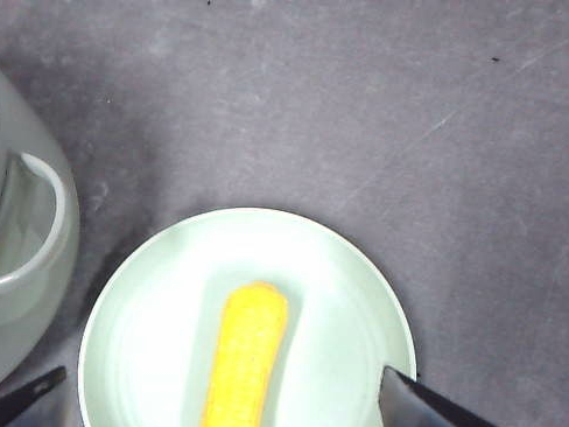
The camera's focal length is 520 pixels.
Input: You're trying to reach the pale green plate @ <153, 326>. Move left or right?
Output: left
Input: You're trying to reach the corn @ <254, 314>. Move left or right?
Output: right
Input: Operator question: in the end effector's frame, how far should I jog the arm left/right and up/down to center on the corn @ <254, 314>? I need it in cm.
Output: 1.7cm to the right / 5.9cm down
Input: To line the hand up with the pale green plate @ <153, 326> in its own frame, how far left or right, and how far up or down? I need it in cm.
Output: 4.8cm to the left / 8.3cm down
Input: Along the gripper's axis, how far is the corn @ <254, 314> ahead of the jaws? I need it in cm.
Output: 16.5cm
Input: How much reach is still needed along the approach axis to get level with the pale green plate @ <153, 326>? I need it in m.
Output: 0.198m
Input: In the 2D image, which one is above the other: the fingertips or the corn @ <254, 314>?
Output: the corn @ <254, 314>
